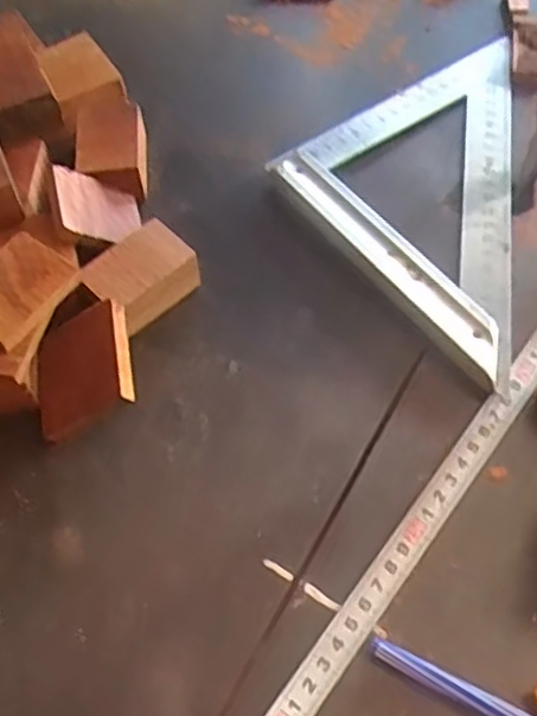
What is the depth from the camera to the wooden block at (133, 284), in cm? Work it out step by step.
Opposite edges: (99, 299), (181, 238)
Physical span across the view ≈ 5.4 cm
Span in pixels = √((181 - 99)² + (299 - 238)²) = 102 px
Focal length ≈ 760 px
Distance from the camera = focal length · physical span / span in pixels = 760 · 5.4 / 102 = 40.2 cm
